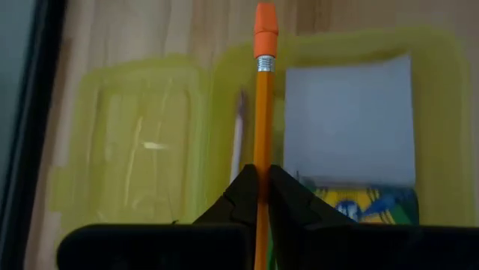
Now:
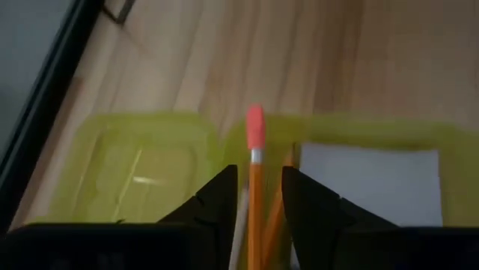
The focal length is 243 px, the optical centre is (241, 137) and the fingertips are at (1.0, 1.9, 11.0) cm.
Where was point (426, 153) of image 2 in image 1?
[399, 60]
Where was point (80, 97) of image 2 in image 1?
[73, 56]
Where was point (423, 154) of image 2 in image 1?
[396, 62]
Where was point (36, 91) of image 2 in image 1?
[29, 58]
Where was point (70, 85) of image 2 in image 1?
[61, 46]
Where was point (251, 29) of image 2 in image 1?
out of view
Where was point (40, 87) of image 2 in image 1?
[32, 53]
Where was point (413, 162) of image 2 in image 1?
[387, 72]
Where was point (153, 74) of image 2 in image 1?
[139, 20]
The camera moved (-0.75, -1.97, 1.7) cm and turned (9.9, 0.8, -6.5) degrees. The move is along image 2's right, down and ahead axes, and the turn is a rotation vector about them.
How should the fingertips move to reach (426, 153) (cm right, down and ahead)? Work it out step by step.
In image 1: (399, 60)
Lens distortion: small
Corrected for the turn = (399, 60) rotated by (-9.9, -0.8, 6.5) degrees = (394, 122)
Parallax in x = 394 - 426 = -32 px
Pixels from centre = 394 - 241 = 153 px
Depth = (focal length * move right - pixels from centre * move ahead) / parallax = (243 * (-0.75) - 153 * 1.7) / (-32) = (-182.25 - 260.1) / (-32) = -442.35 / (-32) = 13.8 cm
Right of the camera = (x - centre x) * depth / focal length = (426 - 241) * 13.8 / 243 = 10.5 cm
Down from the camera = (y - centre y) * depth / focal length = (153 - 137) * 13.8 / 243 = 0.9 cm
From the fingertips = (right, down, depth) - fingertips = (10.5, 0.9, 13.8) - (1.0, 1.9, 11.0) = (9.5, -1.0, 2.8) cm
Between the fingers? no
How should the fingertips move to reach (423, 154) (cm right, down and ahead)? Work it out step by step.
In image 1: (396, 62)
Lens distortion: small
Corrected for the turn = (396, 62) rotated by (-9.9, -0.8, 6.5) degrees = (391, 123)
Parallax in x = 391 - 423 = -32 px
Pixels from centre = 391 - 241 = 150 px
Depth = (focal length * move right - pixels from centre * move ahead) / parallax = (243 * (-0.75) - 150 * 1.7) / (-32) = (-182.25 - 255) / (-32) = -437.25 / (-32) = 13.7 cm
Right of the camera = (x - centre x) * depth / focal length = (423 - 241) * 13.7 / 243 = 10.3 cm
Down from the camera = (y - centre y) * depth / focal length = (154 - 137) * 13.7 / 243 = 1.0 cm
From the fingertips = (right, down, depth) - fingertips = (10.3, 1.0, 13.7) - (1.0, 1.9, 11.0) = (9.3, -0.9, 2.7) cm
Between the fingers? no
